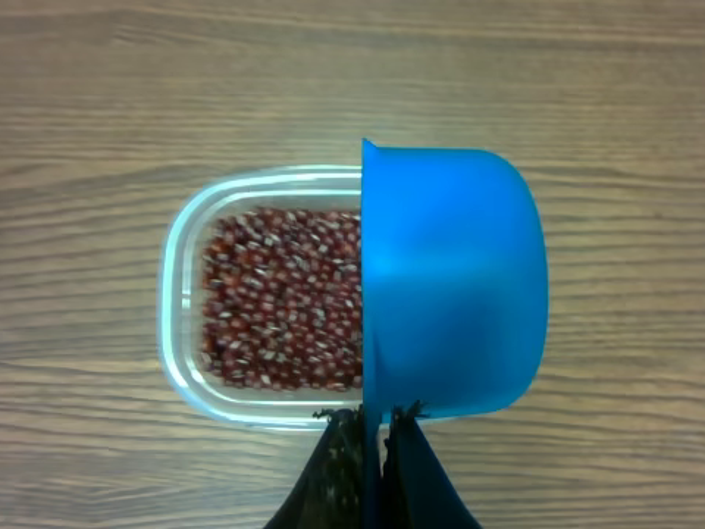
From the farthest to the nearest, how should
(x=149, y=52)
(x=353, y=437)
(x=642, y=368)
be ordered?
(x=149, y=52), (x=642, y=368), (x=353, y=437)

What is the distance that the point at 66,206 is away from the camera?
0.984ft

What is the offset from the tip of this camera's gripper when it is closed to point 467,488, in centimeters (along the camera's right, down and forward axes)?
(6.1, 9.7, 17.9)

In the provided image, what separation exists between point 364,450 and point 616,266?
263mm

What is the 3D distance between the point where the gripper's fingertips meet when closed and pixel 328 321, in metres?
0.155

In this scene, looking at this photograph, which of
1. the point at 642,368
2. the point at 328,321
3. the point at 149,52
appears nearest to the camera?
the point at 328,321

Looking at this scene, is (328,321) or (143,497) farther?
(143,497)

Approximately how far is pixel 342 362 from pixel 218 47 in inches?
8.32

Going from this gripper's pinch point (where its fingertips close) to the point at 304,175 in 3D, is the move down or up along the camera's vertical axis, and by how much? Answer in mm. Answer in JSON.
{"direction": "up", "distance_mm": 75}

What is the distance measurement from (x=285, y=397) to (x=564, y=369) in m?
0.166

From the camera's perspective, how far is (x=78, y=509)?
0.932ft

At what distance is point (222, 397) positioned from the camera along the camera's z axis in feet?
0.722

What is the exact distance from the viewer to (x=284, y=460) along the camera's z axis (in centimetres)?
28.1

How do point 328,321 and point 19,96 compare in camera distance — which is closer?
point 328,321

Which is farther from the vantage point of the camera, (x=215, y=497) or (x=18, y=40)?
(x=18, y=40)

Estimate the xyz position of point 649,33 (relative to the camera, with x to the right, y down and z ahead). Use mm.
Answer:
(193, -150, 293)

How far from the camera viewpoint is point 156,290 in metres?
0.293

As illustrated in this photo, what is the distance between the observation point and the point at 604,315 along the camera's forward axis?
0.914 ft

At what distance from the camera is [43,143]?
30.4cm

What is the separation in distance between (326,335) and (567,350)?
14.7cm

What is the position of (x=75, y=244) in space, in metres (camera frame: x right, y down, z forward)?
(-0.166, -0.012, 0.298)

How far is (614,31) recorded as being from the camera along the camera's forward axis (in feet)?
0.964

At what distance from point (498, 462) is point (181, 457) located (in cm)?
18.5

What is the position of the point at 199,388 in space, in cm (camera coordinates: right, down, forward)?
(-6.8, 5.5, 21.8)

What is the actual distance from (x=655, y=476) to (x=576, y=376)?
2.94 inches

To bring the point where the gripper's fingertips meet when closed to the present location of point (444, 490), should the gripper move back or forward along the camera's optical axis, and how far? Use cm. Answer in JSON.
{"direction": "back", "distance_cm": 3.3}

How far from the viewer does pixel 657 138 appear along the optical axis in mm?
286
